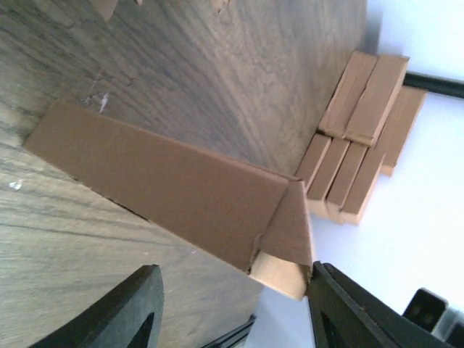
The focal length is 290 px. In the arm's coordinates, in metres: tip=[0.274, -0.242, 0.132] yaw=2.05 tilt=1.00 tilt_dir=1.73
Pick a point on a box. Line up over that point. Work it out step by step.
Box: pixel (239, 210)
Going straight down, the gripper lands at: (40, 158)
Offset right in the picture ≈ 0.011 m
Offset up in the picture ≈ 0.020 m (as if seen from straight overhead; perspective puts the point's pixel below the landing spot)
Picture right, in the arm's axes = (cos(yaw), sin(yaw)) = (cos(2.05), sin(2.05)) = (-0.461, 0.887)
Picture up, in the arm's axes = (-sin(yaw), cos(yaw)) = (-0.887, -0.461)
Move = offset right × picture right + offset up × picture up = 0.011 × (-0.461, 0.887) + 0.020 × (-0.887, -0.461) = (-0.023, 0.001) m
New position = tip + move = (0.274, -0.242) + (-0.023, 0.001) = (0.251, -0.241) m
Distance to move = √((-0.023)² + 0.001²) = 0.023 m
Lined up already (within 0.02 m)? 0.023 ≥ 0.02, so no
